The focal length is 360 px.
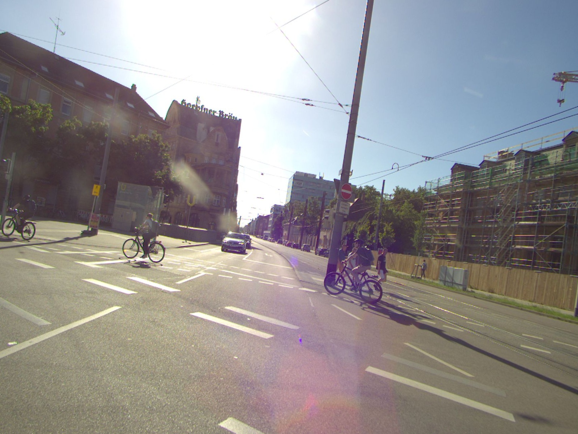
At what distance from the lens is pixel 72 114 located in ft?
144

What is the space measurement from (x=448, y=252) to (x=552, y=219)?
702 inches

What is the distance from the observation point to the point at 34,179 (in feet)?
134

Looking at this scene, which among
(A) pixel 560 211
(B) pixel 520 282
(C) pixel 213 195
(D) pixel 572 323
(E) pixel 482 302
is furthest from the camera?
(C) pixel 213 195

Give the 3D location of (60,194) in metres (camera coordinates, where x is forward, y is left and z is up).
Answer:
(43.51, 28.75, 2.73)

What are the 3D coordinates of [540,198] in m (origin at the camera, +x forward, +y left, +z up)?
(30.44, -20.56, 1.41)

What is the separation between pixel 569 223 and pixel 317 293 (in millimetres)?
26241

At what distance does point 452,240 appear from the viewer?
4379 centimetres

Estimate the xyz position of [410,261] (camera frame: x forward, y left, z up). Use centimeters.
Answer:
(4188, -1391, -500)

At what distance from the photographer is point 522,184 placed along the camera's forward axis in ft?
111

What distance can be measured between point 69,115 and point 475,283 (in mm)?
48506

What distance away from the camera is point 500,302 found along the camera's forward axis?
2088cm

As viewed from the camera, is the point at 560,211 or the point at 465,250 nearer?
the point at 560,211

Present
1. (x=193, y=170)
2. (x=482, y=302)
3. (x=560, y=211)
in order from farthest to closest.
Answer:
(x=193, y=170)
(x=560, y=211)
(x=482, y=302)

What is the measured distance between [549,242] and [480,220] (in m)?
9.41

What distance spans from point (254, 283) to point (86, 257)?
18.9ft

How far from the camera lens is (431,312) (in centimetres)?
1191

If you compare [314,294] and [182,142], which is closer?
[314,294]

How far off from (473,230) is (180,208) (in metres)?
49.1

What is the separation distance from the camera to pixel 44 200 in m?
41.8

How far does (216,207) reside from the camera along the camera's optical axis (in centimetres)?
6164

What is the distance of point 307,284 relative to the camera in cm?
1325
